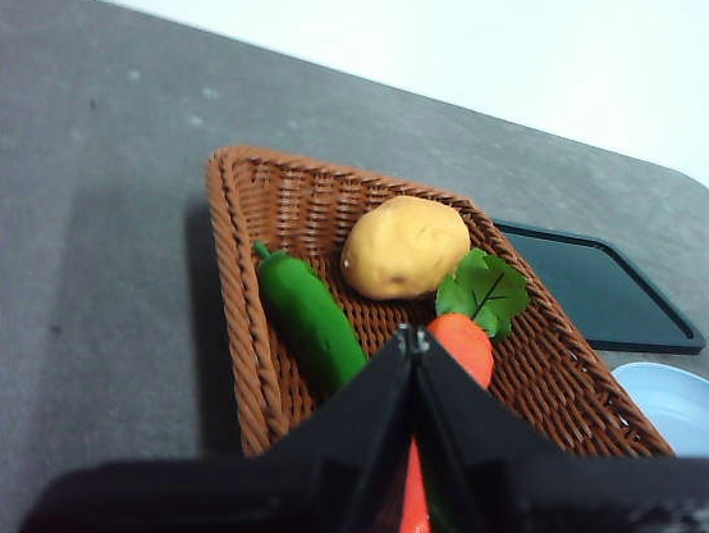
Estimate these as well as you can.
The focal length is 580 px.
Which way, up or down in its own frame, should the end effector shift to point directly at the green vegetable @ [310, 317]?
down
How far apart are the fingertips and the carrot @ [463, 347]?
~0.165 metres
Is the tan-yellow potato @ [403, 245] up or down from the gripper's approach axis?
down
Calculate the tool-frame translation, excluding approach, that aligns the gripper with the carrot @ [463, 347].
right 0.026 metres and down 0.087 metres
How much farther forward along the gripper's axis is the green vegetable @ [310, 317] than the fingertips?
~0.133 metres
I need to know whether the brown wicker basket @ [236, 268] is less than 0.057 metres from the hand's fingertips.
nope
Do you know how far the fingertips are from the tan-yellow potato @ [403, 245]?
~0.199 metres
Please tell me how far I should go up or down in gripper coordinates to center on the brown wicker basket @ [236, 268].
down 0.030 metres
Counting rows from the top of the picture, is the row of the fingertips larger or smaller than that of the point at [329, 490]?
smaller
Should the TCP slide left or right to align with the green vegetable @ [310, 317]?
left
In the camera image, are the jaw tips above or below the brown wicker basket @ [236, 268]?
below
